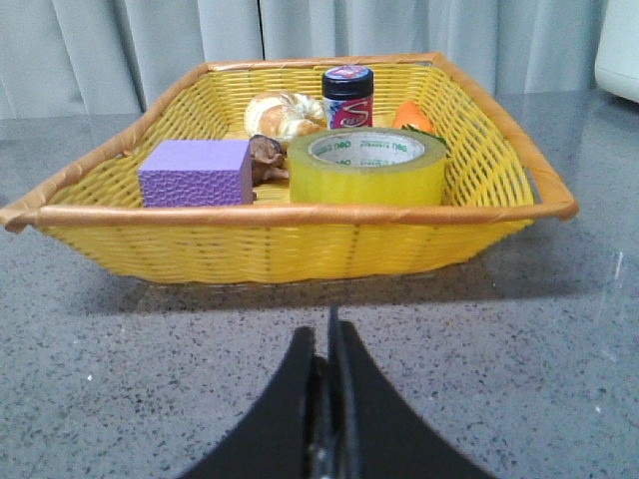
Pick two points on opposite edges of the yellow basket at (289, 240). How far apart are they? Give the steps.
Physical span ≈ 29.0 cm
Edges: (44, 181), (544, 159)
Span in the image = √((544 - 44)² + (181 - 159)²) = 500 px
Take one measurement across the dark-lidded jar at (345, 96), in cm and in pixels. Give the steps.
Physical span ≈ 4.5 cm
Edges: (322, 96), (371, 96)
Span in the image = 371 - 322 = 49 px
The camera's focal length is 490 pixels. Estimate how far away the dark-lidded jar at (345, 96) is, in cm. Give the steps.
Distance from the camera = focal length × physical span / span in the image = 490 × 4.5 / 49 = 45.0 cm
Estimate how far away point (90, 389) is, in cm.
23.1
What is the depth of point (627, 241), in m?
0.322
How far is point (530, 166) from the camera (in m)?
0.283
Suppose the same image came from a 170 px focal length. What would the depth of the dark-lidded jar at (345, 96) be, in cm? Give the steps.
Distance from the camera = focal length × physical span / span in the image = 170 × 4.5 / 49 = 15.6 cm
